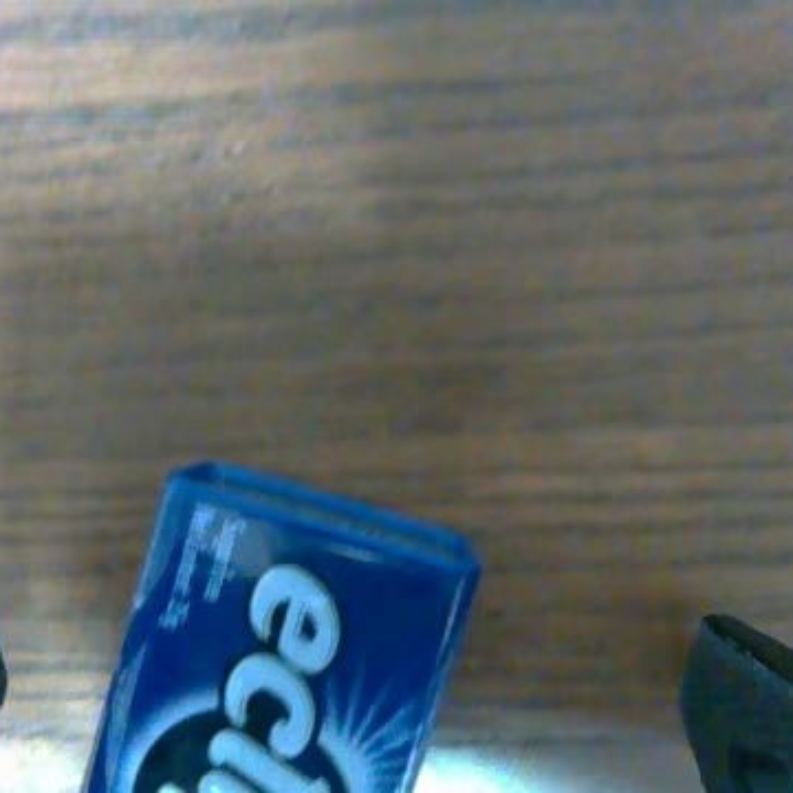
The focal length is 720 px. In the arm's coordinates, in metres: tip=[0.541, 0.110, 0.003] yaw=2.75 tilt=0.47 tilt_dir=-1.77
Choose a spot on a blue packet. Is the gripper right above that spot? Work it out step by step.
Blue packet: pixel (302, 595)
Where the gripper would land: (327, 651)
Offset right in the picture ≈ -0.001 m
Offset up in the picture ≈ 0.011 m
Picture right, in the arm's axes = (cos(yaw), sin(yaw)) = (cos(2.75), sin(2.75)) = (-0.924, 0.382)
Picture up, in the arm's axes = (-sin(yaw), cos(yaw)) = (-0.382, -0.924)
Move = offset right × picture right + offset up × picture up = -0.001 × (-0.924, 0.382) + 0.011 × (-0.382, -0.924) = (-0.003, -0.011) m
Goal = tip + move = (0.541, 0.110) + (-0.003, -0.011) = (0.538, 0.099) m
Distance to move = √((-0.003)² + (-0.011)²) = 0.011 m
Lined up (within 0.02 m)? 0.011 < 0.02, so yes
